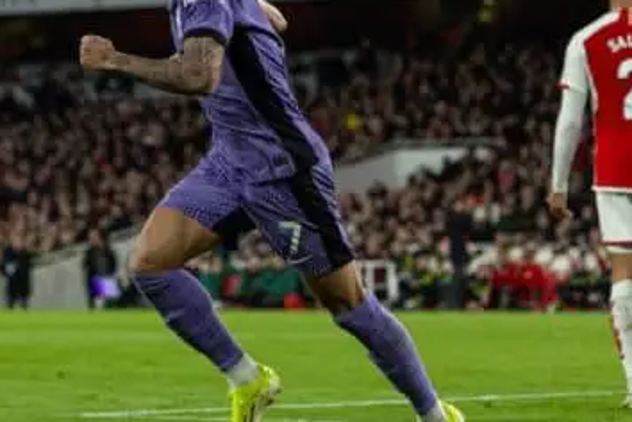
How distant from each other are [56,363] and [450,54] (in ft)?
105

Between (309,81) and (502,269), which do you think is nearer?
(502,269)

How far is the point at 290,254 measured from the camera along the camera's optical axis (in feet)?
31.0

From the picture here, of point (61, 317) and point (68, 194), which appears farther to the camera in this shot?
point (68, 194)

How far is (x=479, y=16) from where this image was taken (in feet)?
169

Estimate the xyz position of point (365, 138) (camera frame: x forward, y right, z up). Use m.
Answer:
(46.92, 0.94, 1.39)

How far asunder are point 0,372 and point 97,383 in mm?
1726

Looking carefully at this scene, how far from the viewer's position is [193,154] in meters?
47.9

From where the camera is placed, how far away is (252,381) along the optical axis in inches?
399

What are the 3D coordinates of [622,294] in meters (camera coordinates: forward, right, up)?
(13.44, 1.68, -0.46)

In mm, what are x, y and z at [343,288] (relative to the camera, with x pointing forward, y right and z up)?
(9468, 107, -301)

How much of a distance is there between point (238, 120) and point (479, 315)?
23.1 m

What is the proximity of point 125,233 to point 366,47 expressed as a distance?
28.2 ft

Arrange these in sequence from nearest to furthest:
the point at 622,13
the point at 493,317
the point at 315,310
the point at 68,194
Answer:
the point at 622,13 < the point at 493,317 < the point at 315,310 < the point at 68,194

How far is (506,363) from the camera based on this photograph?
1913 cm

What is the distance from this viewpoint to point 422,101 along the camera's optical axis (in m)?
47.2

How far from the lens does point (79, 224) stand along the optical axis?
46.2 m

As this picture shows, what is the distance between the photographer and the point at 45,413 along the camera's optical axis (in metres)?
13.6

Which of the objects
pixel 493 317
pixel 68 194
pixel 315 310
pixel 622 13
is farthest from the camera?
pixel 68 194

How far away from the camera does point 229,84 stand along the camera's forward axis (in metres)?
9.66

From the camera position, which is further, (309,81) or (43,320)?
(309,81)

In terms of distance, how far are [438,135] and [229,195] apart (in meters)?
36.2

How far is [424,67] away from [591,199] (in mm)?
10900
